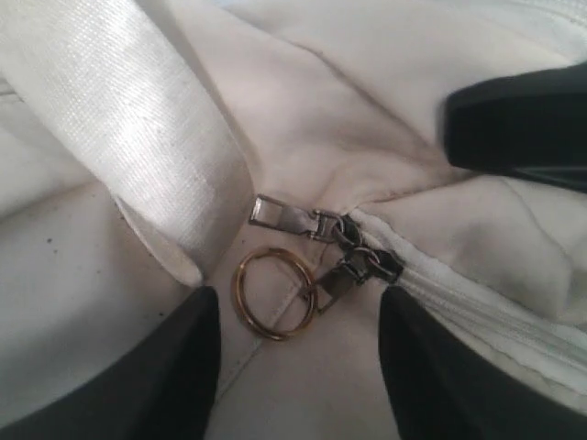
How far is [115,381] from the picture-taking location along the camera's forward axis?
75mm

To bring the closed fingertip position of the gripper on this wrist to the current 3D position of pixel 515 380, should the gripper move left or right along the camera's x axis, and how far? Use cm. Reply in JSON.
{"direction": "right", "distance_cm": 3.6}

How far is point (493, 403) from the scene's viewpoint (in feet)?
0.22

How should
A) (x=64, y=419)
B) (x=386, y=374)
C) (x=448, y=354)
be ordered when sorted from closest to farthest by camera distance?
(x=64, y=419) < (x=448, y=354) < (x=386, y=374)

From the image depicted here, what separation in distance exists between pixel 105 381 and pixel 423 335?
0.06 meters

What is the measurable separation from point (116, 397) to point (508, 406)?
0.06 meters

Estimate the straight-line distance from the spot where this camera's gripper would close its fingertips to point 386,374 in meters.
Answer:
0.03

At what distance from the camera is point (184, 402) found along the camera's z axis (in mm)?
88

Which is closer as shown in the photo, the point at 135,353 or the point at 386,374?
the point at 135,353

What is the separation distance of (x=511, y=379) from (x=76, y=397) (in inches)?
2.75

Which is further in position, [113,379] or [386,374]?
[386,374]

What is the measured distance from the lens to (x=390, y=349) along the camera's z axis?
107mm

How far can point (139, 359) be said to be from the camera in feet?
0.27

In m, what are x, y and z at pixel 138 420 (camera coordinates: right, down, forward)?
(-0.021, 0.031, 0.063)

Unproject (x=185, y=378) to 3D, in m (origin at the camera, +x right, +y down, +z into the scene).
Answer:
(-0.021, 0.035, 0.089)

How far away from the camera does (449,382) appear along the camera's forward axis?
0.07 meters

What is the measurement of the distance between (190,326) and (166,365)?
1.5cm

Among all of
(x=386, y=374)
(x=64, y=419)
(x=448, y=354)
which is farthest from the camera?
(x=386, y=374)

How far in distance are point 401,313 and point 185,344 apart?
0.05 metres

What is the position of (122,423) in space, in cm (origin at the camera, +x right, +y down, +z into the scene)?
(-2.3, 3.1, 6.2)

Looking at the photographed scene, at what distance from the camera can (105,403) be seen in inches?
2.67

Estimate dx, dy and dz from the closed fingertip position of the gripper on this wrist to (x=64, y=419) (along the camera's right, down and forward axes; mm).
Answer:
(-33, -1, -56)

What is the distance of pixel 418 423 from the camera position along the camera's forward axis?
0.290 feet

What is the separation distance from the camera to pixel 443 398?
74 millimetres
